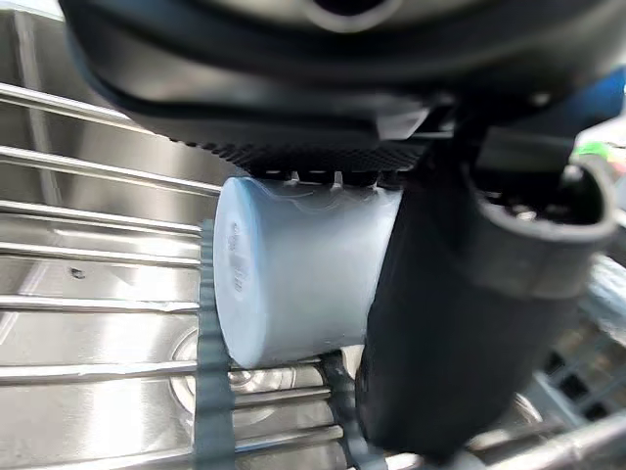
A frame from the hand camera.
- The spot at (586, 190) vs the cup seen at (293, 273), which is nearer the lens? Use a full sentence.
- Of the spot at (586, 190) and the cup seen at (293, 273), the shallower in depth is the spot at (586, 190).
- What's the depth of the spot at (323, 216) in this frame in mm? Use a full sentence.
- From the look of it, the spot at (323, 216) is 81 millimeters from the camera.
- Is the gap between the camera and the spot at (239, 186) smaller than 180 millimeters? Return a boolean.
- true
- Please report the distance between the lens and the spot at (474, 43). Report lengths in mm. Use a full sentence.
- The distance from the camera to the spot at (474, 43) is 38 millimeters.
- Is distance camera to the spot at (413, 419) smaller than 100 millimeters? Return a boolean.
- true
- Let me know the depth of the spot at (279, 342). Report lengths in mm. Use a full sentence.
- From the lens, the spot at (279, 342) is about 77 millimeters away.
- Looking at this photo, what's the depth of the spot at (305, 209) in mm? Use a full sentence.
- The range from the camera to the spot at (305, 209) is 81 millimeters.
